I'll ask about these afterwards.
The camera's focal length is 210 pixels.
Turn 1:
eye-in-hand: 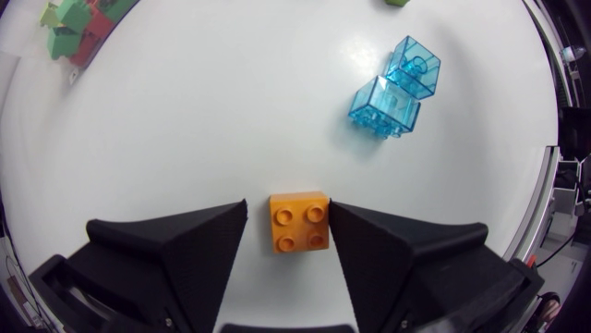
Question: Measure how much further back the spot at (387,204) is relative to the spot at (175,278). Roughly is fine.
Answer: 88 mm

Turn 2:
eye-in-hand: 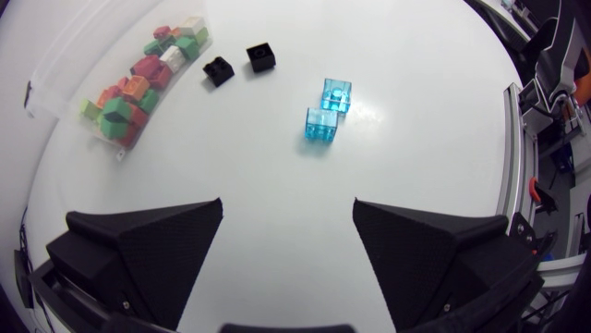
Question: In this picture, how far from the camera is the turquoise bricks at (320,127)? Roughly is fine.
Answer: 204 mm

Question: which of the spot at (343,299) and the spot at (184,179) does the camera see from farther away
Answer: the spot at (184,179)

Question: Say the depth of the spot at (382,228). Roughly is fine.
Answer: 75 mm

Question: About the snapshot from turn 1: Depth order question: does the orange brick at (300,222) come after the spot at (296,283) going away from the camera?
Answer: no

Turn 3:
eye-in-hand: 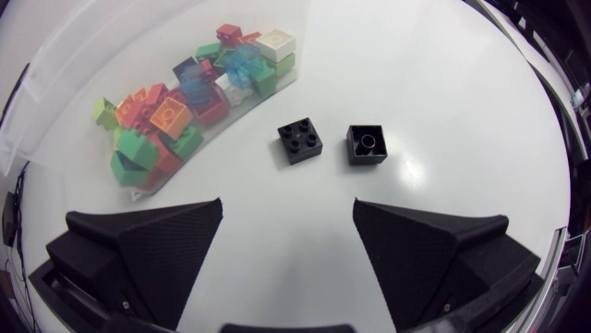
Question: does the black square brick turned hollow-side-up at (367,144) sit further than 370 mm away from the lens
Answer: no

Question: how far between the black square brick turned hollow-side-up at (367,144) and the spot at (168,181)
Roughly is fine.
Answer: 204 mm

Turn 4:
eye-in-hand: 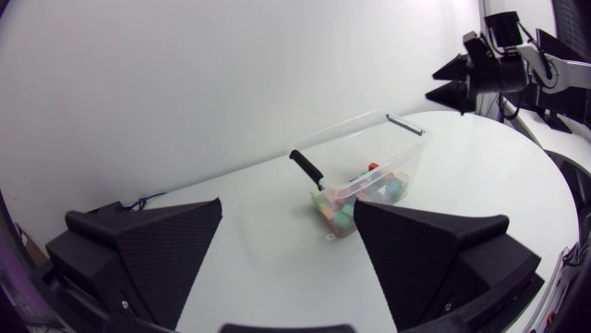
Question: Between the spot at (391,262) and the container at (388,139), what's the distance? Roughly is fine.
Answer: 504 mm

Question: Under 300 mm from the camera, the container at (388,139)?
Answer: no

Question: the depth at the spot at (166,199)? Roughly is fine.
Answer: 653 mm

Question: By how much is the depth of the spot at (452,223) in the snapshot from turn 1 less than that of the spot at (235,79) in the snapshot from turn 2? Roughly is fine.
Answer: 137 mm

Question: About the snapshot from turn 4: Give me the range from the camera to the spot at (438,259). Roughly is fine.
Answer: 44 mm

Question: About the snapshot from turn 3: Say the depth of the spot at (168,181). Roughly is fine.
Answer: 196 mm

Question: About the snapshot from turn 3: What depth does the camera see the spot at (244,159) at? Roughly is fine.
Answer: 200 mm

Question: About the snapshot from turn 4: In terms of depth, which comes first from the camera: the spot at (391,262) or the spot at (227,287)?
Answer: the spot at (391,262)

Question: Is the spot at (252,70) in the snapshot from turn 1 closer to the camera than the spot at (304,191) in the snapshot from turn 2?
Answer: yes

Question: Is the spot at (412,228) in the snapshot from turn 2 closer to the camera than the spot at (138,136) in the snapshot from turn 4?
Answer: yes

